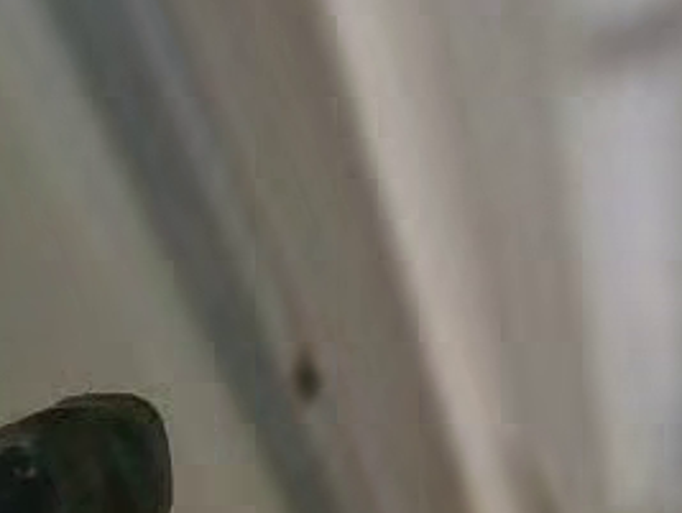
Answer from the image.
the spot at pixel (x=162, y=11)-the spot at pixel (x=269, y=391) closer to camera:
The spot at pixel (x=162, y=11)
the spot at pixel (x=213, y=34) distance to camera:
17.5cm
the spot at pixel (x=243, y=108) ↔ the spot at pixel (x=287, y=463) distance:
9.8cm
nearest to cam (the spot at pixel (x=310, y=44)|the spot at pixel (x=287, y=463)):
The spot at pixel (x=310, y=44)
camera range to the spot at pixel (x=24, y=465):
7.5cm
